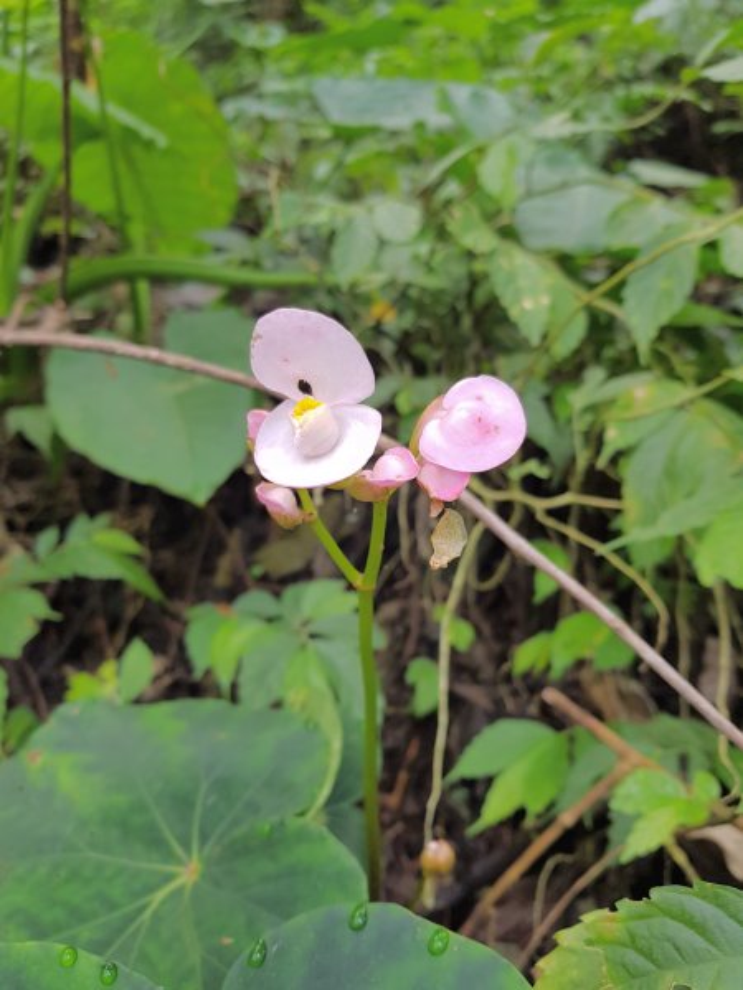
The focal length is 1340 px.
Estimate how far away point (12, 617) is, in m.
0.491
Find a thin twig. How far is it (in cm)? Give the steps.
Position in the image: (443, 682)
Edge pixels: (423, 847), (479, 523)
Size in the image = sqrt((479 - 423)^2 + (847 - 523)^2) = 329 px
Real size: about 11.8 cm
Distance = focal length * real size / size in the image = 1340 * 11.8 / 329 = 48.1 cm
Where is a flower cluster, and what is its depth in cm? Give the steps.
Position in the image: (354, 428)
Edge pixels: (251, 411), (515, 451)
Size in the image = sqrt((515 - 251)^2 + (451 - 411)^2) = 267 px
Real size: about 6.3 cm
Distance = focal length * real size / size in the image = 1340 * 6.3 / 267 = 31.6 cm
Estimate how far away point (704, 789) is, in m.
0.375
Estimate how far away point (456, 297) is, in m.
0.555
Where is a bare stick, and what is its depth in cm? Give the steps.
Position in the image: (545, 843)
Edge pixels: (459, 929), (633, 759)
Size in the image = sqrt((633 - 459)^2 + (929 - 759)^2) = 243 px
Real size: about 7.6 cm
Distance = focal length * real size / size in the image = 1340 * 7.6 / 243 = 41.9 cm
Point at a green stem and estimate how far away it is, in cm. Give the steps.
Position in the image: (372, 693)
Edge pixels: (372, 898), (375, 502)
Size in the image = sqrt((375 - 372)^2 + (898 - 502)^2) = 396 px
Real size: about 10.6 cm
Distance = focal length * real size / size in the image = 1340 * 10.6 / 396 = 35.9 cm
